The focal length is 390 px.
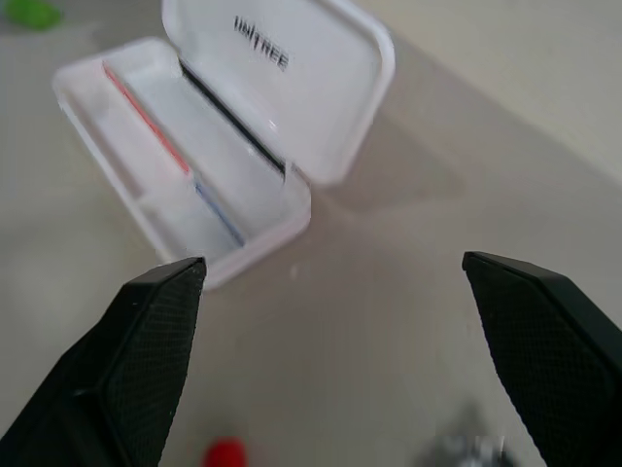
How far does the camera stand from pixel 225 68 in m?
0.255

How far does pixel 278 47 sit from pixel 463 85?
0.561ft

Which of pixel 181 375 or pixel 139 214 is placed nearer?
pixel 181 375

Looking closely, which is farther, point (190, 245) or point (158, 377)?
point (190, 245)

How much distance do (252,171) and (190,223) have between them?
2.02 inches

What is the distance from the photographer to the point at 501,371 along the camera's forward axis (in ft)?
0.276

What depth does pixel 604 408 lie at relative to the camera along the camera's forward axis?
0.057m

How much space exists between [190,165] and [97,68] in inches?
4.75

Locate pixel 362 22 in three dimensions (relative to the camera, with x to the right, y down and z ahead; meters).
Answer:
(0.026, -0.094, 0.171)

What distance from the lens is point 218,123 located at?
26.7cm

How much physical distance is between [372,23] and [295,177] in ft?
0.318

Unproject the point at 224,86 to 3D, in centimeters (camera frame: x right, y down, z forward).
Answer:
(-5.6, -10.0, 26.1)

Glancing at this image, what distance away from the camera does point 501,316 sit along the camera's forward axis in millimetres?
83

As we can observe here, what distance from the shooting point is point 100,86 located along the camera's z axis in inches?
11.09

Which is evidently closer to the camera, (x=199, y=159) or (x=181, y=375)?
(x=181, y=375)

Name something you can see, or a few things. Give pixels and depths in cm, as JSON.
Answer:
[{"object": "case", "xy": [194, 195], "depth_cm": 23.2}]

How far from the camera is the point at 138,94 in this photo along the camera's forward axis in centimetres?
27.9

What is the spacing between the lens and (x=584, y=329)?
62mm
